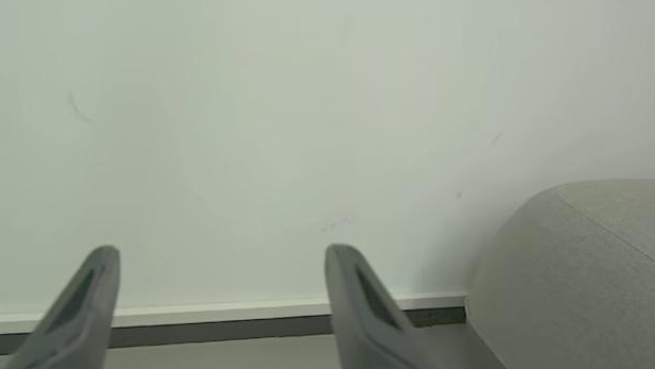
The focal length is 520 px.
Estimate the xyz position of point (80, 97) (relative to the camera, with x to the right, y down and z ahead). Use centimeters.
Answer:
(-27.3, -10.0, 55.2)

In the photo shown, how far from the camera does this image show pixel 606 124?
883mm

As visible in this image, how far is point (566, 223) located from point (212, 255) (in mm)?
438

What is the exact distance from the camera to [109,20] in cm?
53.8

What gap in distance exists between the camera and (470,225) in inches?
34.04

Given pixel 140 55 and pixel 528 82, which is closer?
pixel 140 55

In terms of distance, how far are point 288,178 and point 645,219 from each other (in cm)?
40.5

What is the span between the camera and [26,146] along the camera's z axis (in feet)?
1.789

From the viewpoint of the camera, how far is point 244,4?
59.2cm

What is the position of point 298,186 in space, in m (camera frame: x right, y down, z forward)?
(-0.039, 0.004, 0.713)

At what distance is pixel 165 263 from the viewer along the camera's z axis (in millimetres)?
678

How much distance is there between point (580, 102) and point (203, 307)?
61.9cm

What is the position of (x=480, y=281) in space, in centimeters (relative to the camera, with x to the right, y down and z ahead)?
(20.7, 13.6, 75.9)

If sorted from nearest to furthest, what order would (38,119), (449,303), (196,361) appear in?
(38,119) < (196,361) < (449,303)

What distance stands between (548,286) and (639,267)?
97mm

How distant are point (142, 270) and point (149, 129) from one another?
0.652 ft

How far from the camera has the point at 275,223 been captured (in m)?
0.723

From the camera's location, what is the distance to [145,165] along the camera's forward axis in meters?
0.614

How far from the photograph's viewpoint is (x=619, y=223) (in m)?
0.645

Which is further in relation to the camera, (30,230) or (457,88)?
(457,88)

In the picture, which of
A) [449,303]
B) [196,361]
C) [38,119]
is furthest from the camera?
[449,303]

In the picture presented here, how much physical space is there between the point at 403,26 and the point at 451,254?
375 millimetres

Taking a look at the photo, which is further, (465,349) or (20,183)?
(465,349)
